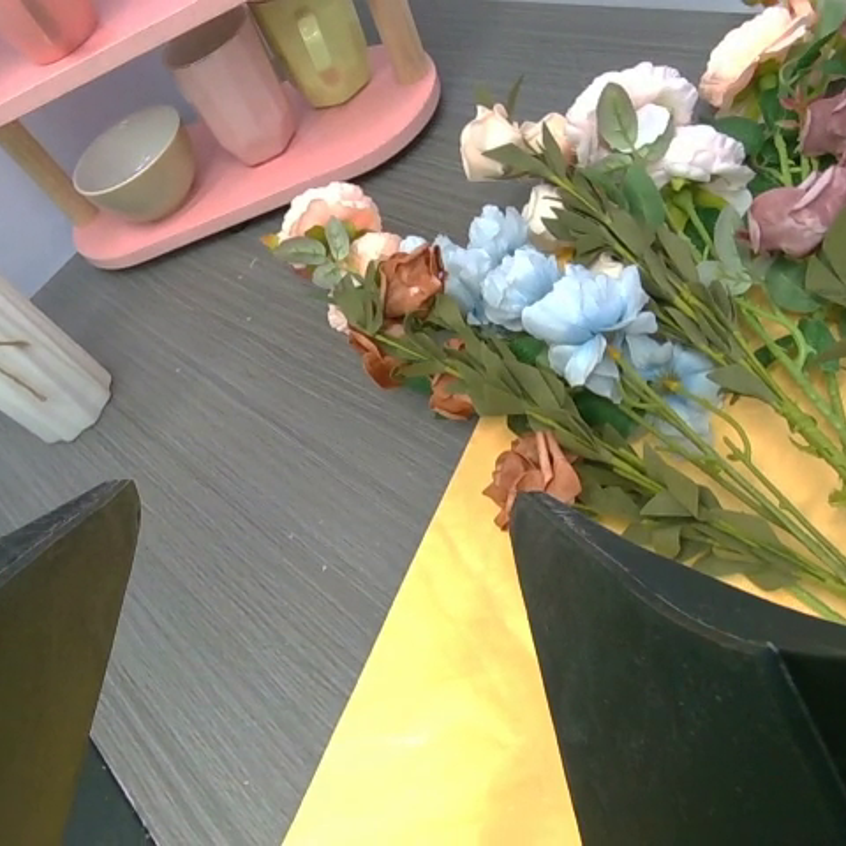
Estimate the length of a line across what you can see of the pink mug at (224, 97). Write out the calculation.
Real size ~ 7.1 cm
Edges: (197, 111), (273, 73)
Size in the image = sqrt((273 - 197)**2 + (111 - 73)**2) = 85 px
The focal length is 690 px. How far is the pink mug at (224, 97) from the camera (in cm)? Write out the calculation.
Depth = focal length * real size / size in the image = 690 * 7.1 / 85 = 57.6 cm
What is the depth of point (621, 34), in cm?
56.4
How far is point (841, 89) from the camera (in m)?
0.392
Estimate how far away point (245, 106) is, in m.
0.576
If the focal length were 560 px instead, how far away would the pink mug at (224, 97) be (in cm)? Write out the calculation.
Depth = focal length * real size / size in the image = 560 * 7.1 / 85 = 46.8 cm
